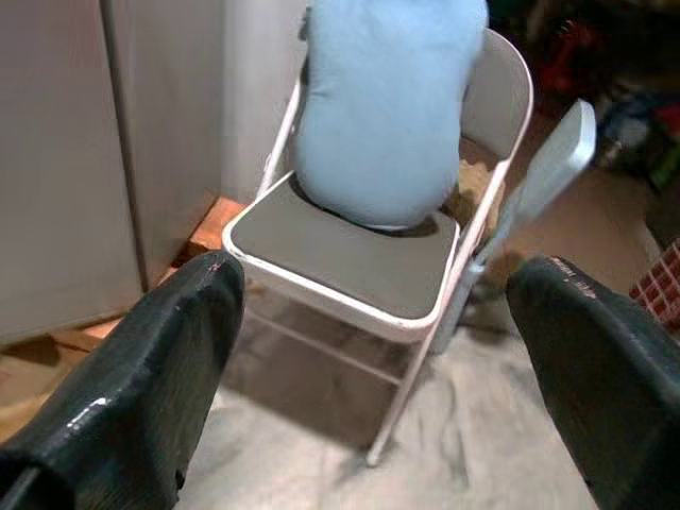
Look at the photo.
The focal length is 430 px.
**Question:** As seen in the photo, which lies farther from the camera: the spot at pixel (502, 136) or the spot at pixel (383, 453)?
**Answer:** The spot at pixel (383, 453).

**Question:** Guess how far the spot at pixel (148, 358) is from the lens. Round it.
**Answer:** Around 0.06 m.

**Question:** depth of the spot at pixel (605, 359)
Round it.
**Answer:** Around 0.07 m.

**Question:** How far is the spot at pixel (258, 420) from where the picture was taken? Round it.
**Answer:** Around 0.90 m.

